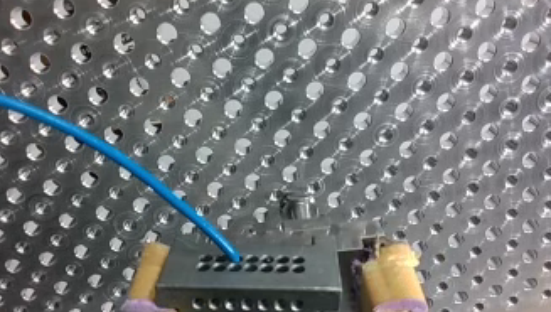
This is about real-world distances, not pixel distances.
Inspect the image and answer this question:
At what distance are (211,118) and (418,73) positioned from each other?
9.9cm

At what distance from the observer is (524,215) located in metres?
0.271

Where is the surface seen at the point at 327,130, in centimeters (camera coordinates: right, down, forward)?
(2.5, -1.2, 24.9)

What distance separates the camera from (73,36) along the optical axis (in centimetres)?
22.7

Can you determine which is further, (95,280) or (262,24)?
(95,280)

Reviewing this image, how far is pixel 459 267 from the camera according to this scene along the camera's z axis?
0.935 ft

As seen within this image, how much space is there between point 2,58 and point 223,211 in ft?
0.407

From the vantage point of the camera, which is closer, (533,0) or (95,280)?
(533,0)

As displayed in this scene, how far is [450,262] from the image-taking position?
0.280 meters

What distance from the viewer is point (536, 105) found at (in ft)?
0.813

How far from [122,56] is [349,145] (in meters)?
0.115

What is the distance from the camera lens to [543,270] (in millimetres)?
285

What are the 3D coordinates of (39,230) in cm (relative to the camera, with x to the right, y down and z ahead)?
(-12.4, 3.9, 26.6)

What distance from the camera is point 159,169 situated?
0.253 meters

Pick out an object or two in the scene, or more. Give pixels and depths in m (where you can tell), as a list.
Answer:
- cable (81, 137)
- connector (248, 279)
- table (459, 98): 0.245 m

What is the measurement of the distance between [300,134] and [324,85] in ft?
0.086

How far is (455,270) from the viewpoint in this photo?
0.938 ft
